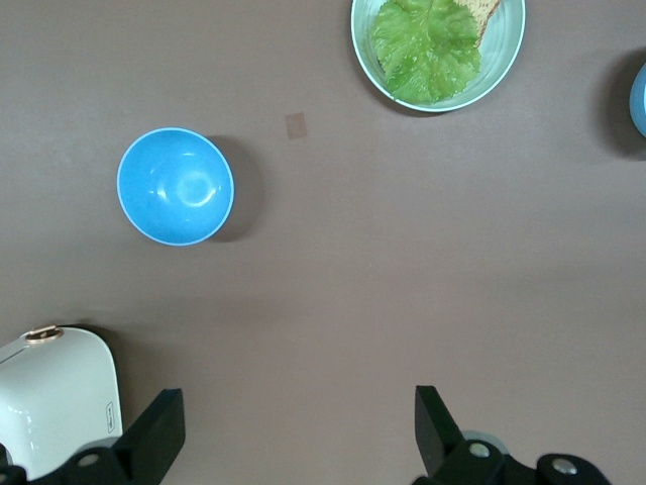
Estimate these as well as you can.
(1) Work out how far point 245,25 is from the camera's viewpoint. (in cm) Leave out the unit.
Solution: 46
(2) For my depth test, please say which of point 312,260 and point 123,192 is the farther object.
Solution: point 312,260
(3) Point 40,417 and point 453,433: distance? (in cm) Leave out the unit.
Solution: 46
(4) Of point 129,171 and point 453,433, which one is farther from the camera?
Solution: point 129,171
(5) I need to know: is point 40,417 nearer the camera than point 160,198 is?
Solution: yep
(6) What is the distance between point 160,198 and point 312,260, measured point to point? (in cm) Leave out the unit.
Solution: 21
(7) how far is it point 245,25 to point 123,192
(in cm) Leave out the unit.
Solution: 24
